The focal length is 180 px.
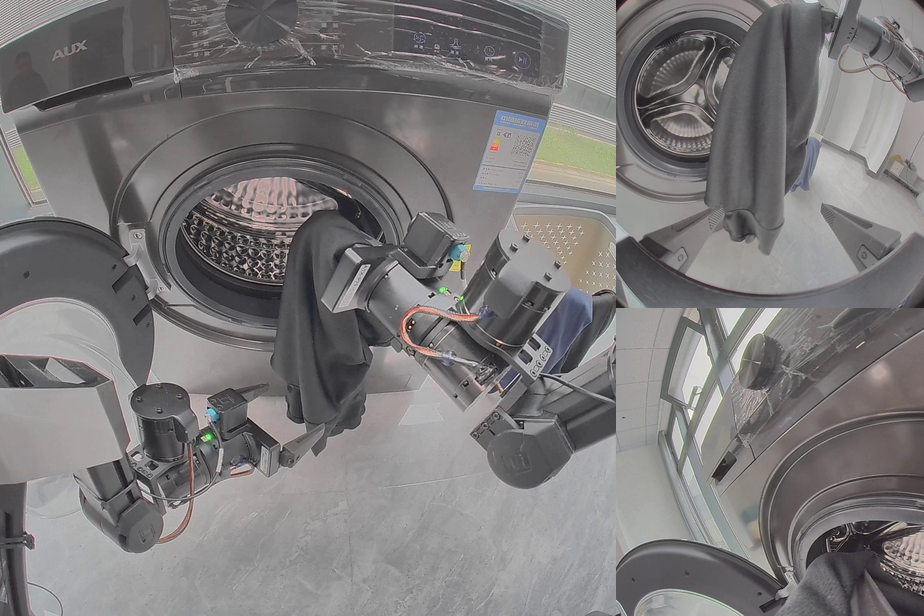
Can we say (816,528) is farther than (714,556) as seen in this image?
No

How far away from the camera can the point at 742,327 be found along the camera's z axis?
140.3 centimetres

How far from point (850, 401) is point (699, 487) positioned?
9.758 feet

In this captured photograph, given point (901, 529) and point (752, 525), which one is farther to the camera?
point (901, 529)

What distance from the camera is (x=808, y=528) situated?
20.7 centimetres

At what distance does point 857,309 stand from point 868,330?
0.018m

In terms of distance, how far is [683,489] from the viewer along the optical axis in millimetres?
3402

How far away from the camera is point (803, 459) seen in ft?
0.607

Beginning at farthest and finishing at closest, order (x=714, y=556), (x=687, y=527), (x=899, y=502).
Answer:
(x=687, y=527)
(x=714, y=556)
(x=899, y=502)

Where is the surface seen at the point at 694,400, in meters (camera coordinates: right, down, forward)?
(-0.967, -0.744, 2.265)

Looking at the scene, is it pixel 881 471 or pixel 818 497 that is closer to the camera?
pixel 881 471

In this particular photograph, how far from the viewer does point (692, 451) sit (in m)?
2.751

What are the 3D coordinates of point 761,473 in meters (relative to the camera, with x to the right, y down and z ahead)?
(-0.012, 0.014, 0.243)

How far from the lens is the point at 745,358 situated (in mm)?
194

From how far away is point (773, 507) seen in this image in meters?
0.258

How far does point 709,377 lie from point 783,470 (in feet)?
6.626

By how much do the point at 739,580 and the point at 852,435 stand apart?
286 millimetres

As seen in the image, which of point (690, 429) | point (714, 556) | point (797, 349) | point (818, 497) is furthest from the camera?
point (690, 429)

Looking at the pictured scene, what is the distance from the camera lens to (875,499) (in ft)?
0.431

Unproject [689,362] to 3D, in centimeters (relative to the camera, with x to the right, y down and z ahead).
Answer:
(-113.5, -126.1, 226.6)

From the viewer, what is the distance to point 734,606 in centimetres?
26.9

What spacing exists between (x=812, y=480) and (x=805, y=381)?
0.100 m

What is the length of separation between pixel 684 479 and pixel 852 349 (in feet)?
12.544
